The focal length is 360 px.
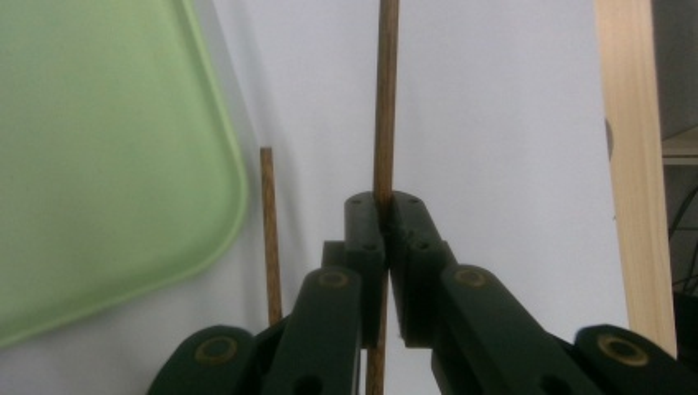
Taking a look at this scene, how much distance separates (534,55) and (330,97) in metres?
0.14

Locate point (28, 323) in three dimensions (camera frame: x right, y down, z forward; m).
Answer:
(-0.110, 0.044, 0.123)

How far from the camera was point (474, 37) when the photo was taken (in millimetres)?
196

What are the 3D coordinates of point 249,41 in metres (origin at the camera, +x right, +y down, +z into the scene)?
(-0.042, -0.066, 0.150)

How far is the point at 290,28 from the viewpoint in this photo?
0.514 feet

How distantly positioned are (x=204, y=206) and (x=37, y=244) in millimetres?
56

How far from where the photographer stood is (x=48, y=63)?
0.12 meters

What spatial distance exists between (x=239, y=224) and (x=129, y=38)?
8.0 centimetres

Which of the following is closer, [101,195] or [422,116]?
[101,195]

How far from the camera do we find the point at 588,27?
0.23 meters

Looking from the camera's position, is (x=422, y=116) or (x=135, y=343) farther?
(x=422, y=116)

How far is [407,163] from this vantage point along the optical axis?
185 mm

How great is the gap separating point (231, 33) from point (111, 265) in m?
0.10

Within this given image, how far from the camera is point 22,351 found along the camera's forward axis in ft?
0.42

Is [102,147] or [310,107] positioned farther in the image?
[310,107]

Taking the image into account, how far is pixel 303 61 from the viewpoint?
0.16 meters

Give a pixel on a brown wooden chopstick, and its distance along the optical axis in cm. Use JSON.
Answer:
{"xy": [386, 99], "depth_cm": 10.3}

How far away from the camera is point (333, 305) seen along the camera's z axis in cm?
6.1
